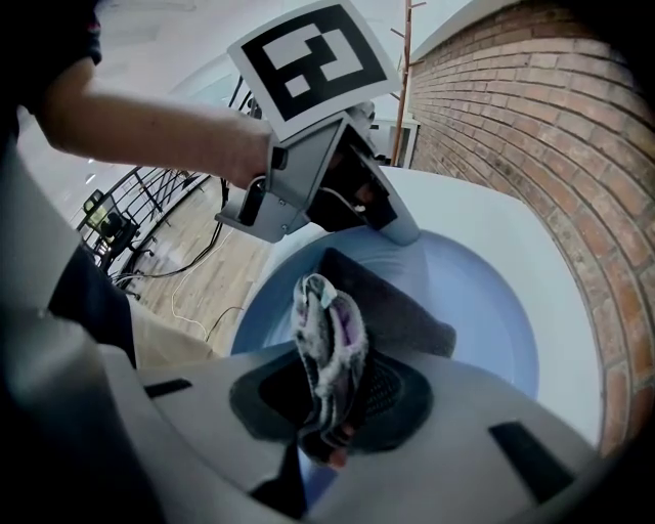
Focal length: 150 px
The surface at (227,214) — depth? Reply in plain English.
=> Its depth is about 0.119 m.
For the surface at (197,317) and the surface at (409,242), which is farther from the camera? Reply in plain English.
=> The surface at (197,317) is the more distant one.
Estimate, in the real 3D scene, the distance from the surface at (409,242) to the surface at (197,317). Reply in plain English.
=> 1.427 m or so.
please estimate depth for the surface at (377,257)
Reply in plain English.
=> Looks like 0.161 m.
